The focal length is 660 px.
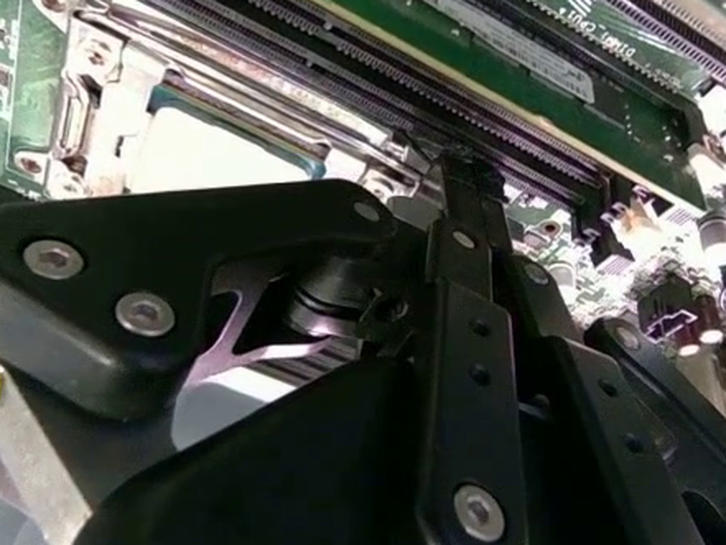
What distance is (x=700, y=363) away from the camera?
185 millimetres

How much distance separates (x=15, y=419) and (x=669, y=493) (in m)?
0.074

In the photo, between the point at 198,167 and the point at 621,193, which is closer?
the point at 621,193

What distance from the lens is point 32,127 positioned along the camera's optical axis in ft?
0.562

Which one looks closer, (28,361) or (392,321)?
(28,361)

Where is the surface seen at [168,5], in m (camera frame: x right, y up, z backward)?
(-0.040, 0.055, -0.134)

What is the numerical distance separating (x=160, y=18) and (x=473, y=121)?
0.231 ft

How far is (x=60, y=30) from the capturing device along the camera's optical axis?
0.146 meters

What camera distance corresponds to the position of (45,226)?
0.078 meters

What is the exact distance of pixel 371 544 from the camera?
0.064 m

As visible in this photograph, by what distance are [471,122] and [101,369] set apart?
0.329 ft

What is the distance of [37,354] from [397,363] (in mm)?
42

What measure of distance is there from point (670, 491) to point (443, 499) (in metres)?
0.032

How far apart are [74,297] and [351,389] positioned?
0.106 ft

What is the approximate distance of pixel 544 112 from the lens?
0.104 meters

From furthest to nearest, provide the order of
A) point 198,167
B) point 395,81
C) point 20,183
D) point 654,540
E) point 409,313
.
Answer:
point 20,183 > point 198,167 > point 395,81 > point 409,313 > point 654,540

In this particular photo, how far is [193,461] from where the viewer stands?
64mm

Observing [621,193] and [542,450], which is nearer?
[542,450]

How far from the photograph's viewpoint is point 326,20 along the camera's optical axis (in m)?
0.127

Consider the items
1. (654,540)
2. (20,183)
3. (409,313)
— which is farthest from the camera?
(20,183)

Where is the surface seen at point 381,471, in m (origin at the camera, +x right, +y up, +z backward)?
(0.002, -0.021, -0.071)

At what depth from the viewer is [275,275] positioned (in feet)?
0.329

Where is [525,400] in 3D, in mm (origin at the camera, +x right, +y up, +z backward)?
(24, -19, -97)
